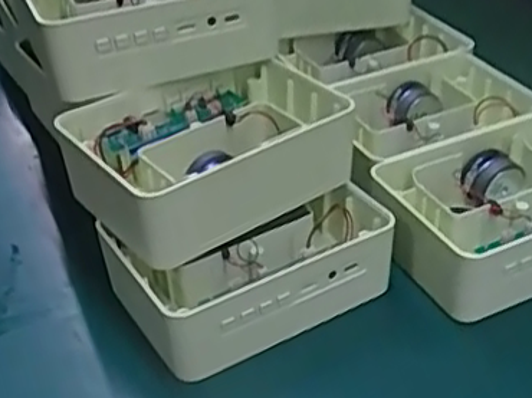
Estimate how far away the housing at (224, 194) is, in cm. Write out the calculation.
Endpoints: (74, 196), (354, 103)
True size ≈ 16.8 cm
Size in pixels = √((354 - 74)² + (196 - 103)²) = 295 px
Focal length ≈ 820 px
Distance from the camera = focal length × true size / size in pixels = 820 × 16.8 / 295 = 46.7 cm
